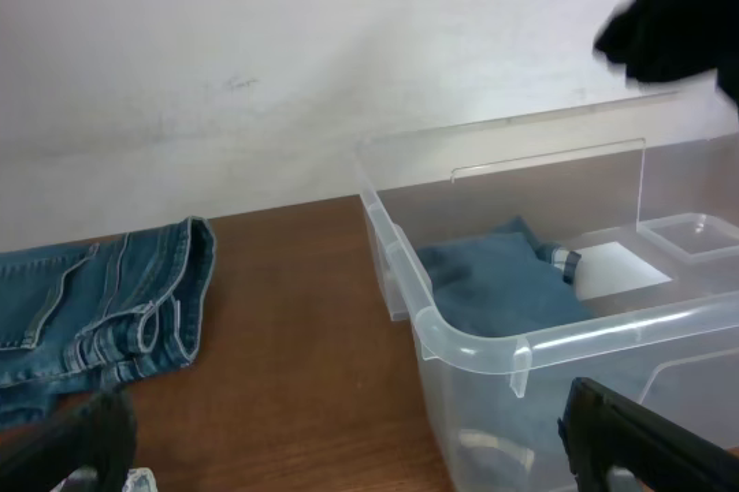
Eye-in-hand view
Prompt: Does reaching the dark jeans located at (51, 328) mean moving the hand left or right?
Response: left

Prompt: The teal garment located at (502, 274) — depth?
Response: 32.8 cm

Prompt: Estimate how far from the lens the container located at (515, 347) is.
Response: 13.5 cm

Prompt: Left/right offset of the container located at (515, 347) with respect to the end effector?
Response: right by 5.0 cm

Prompt: Please estimate how far the dark jeans located at (51, 328) lies ahead of the gripper tips along its pointing axis.
Response: 22.2 cm

Prompt: Relative to my gripper, is the teal garment located at (502, 274) on the left or the right?
Response: right

